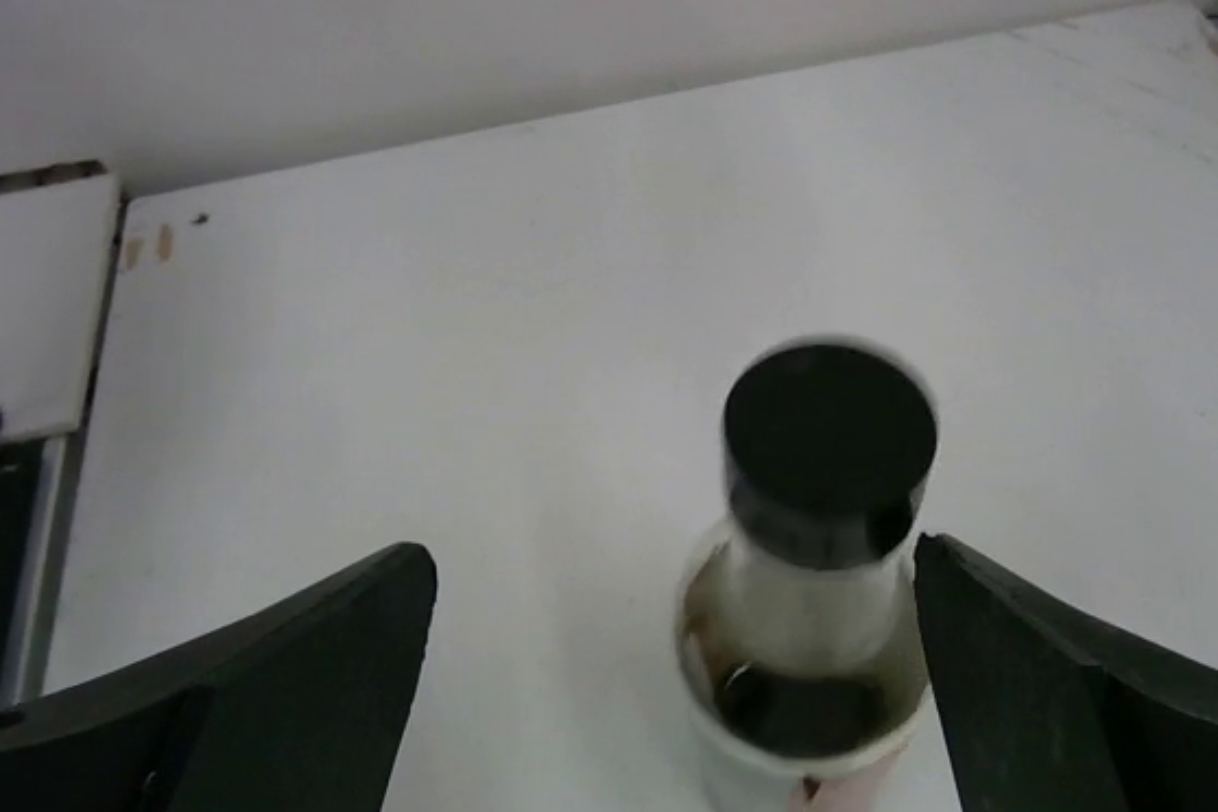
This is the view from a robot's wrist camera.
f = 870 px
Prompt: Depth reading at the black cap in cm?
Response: Approx. 12.3 cm.

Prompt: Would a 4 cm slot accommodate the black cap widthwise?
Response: Yes.

